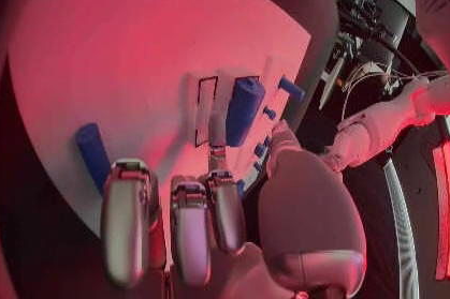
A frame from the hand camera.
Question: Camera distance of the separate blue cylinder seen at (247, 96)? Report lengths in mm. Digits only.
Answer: 127

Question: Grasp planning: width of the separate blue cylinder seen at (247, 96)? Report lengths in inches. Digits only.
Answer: 1.0

